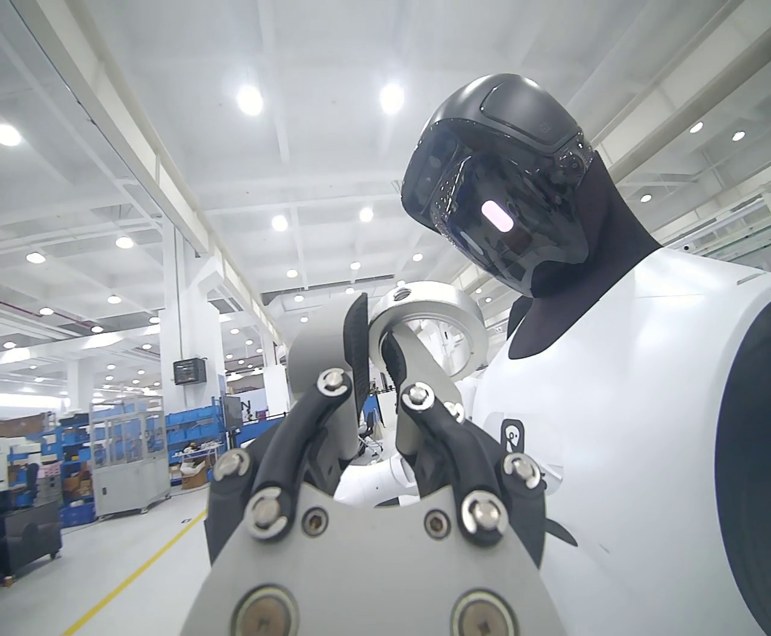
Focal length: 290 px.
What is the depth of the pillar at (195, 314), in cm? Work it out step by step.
Physical span ≈ 125.2 cm
Edge pixels: (159, 316), (218, 313)
Apparent span = √((218 − 159)² + (316 − 313)²) = 59 px
Distance = focal length × physical span / apparent span = 290 × 125.2 / 59 = 615.4 cm
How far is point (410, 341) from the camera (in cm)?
12.2
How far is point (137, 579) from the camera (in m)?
2.36
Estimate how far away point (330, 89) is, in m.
4.38
